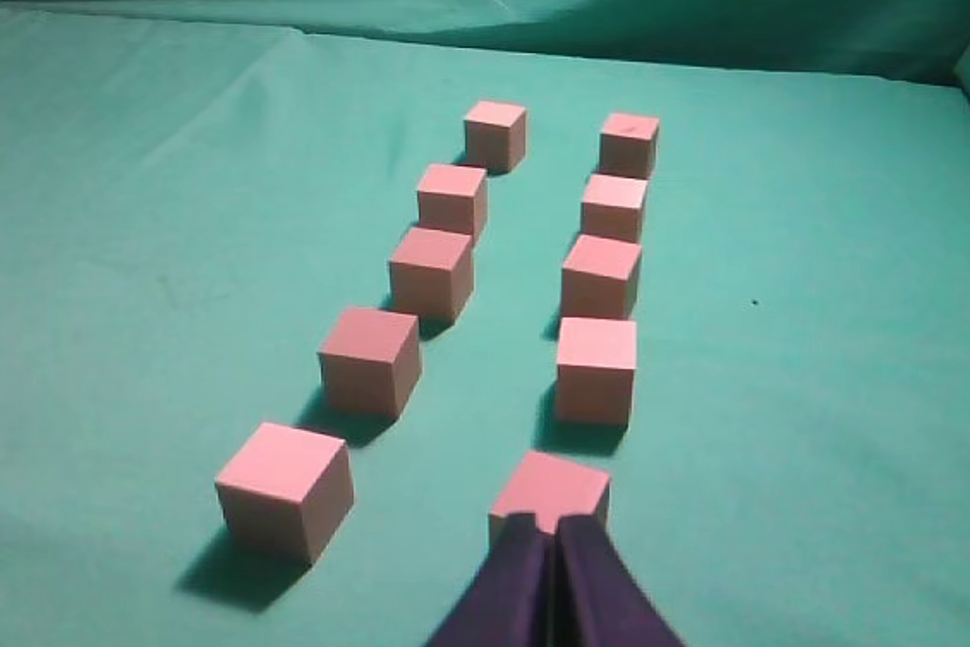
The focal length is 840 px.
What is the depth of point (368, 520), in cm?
28.4
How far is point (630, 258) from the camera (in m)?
0.374
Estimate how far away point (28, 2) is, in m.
0.735
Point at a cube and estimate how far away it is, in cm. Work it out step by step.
Pixel: (284, 489)
Endpoints: (219, 471), (348, 508)
Span in the image = √((348 − 219)² + (508 − 471)²) = 134 px
True span ≈ 4.4 cm
Distance from the camera = focal length × true span ÷ span in the image = 840 × 4.4 ÷ 134 = 27.6 cm
